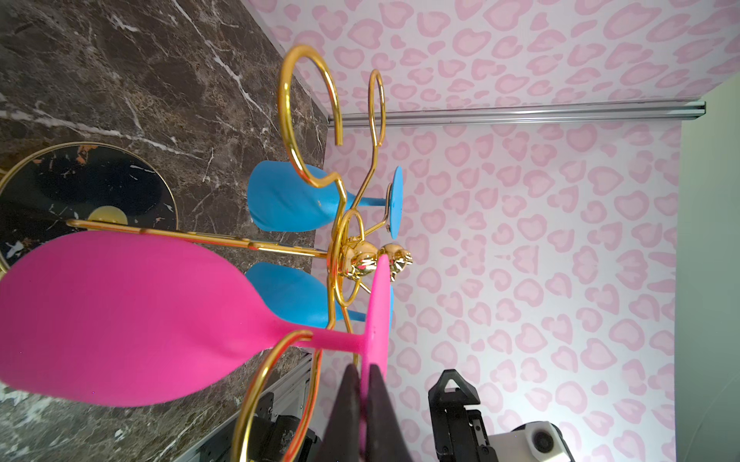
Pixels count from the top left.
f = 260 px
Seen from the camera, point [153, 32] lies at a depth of 32.0 cm.
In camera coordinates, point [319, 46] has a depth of 58.6 cm.
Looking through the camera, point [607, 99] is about 65.5 cm away.
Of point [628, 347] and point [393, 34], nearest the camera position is point [393, 34].
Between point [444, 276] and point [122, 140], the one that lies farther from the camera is point [444, 276].
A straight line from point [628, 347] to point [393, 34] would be 89.2 cm long.
